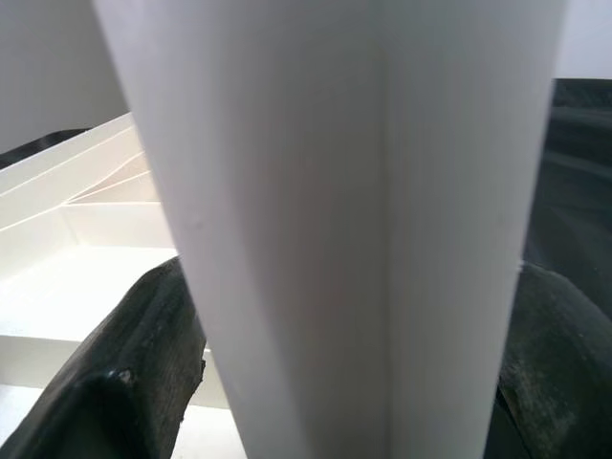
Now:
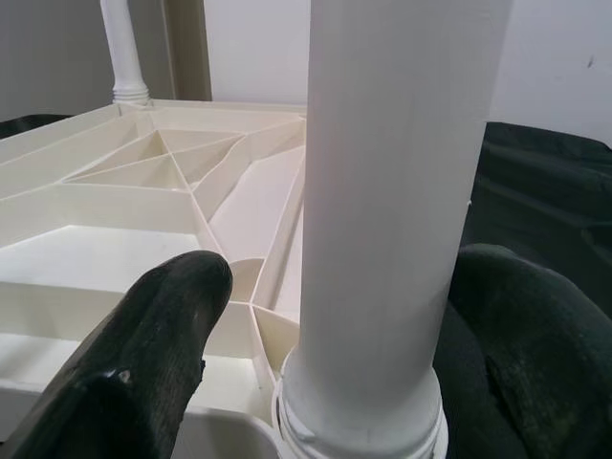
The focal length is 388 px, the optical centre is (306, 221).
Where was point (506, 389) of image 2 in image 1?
on the gripper
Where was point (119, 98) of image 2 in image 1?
[136, 105]
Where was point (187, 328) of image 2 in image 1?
on the gripper
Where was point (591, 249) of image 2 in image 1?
out of view
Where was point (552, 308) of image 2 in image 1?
on the gripper
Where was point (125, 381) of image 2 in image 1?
on the gripper
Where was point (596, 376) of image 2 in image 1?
on the gripper
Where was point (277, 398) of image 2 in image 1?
out of view
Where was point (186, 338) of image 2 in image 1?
on the gripper
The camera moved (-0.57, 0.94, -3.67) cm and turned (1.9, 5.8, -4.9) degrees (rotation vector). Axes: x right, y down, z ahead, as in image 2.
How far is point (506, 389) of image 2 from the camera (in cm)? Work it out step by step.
Match in image 1: it moves with the camera, so can't triangulate
Depth ≈ 7.2 cm
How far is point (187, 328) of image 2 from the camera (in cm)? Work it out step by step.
Match in image 1: it moves with the camera, so can't triangulate
Depth ≈ 7.3 cm
